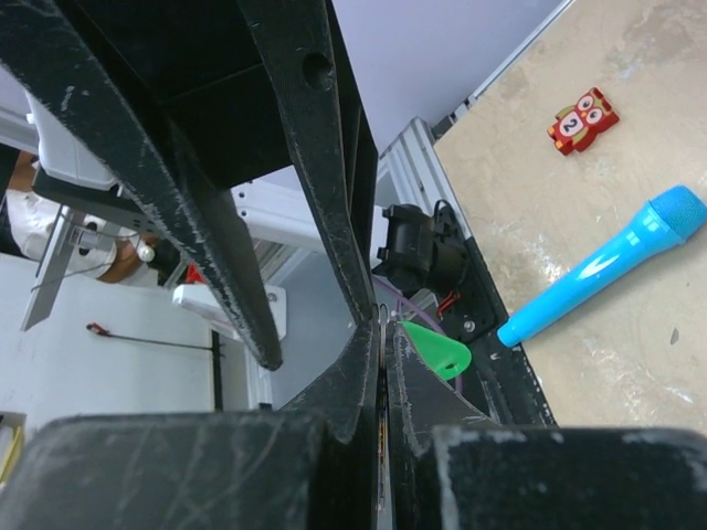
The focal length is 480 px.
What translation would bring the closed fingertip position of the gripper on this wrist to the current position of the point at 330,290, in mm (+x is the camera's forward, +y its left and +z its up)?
(701, 47, -18)

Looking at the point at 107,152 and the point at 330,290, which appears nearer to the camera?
the point at 107,152

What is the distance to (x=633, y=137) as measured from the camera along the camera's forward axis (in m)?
0.491

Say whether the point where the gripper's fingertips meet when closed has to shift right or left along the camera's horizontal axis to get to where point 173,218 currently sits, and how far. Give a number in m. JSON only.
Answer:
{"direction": "left", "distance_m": 0.059}

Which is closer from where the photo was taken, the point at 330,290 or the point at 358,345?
the point at 358,345

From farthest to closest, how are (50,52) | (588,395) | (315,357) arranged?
1. (315,357)
2. (588,395)
3. (50,52)

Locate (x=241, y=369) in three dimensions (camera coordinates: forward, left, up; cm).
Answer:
(282.7, 64.5, -60.6)

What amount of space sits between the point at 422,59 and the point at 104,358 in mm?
2521

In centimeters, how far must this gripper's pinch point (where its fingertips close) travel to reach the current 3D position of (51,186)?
37.2

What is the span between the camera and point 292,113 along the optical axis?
12.8 centimetres

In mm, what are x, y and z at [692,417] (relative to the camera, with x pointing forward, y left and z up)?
(381, -287, -130)

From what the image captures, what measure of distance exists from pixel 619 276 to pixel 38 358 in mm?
2715

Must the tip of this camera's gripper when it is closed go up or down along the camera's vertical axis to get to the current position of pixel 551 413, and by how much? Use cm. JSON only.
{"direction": "down", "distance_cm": 12.7}

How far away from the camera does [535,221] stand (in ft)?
1.845

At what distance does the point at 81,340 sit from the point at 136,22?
2.883 meters

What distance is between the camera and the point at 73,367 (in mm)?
2506

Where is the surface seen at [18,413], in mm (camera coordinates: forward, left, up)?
(2231, 1498, -667)

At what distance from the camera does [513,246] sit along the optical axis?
1.897 ft

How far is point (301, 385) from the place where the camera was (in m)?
0.844

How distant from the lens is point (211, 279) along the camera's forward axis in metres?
0.144

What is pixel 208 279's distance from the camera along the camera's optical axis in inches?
5.70

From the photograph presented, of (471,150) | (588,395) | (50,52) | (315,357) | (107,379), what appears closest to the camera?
(50,52)

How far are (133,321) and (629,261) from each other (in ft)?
9.493

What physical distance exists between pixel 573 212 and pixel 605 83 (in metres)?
0.159

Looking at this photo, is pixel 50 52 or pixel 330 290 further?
pixel 330 290

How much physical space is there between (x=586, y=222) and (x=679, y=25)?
0.228 meters

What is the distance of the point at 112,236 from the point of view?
45.48 inches
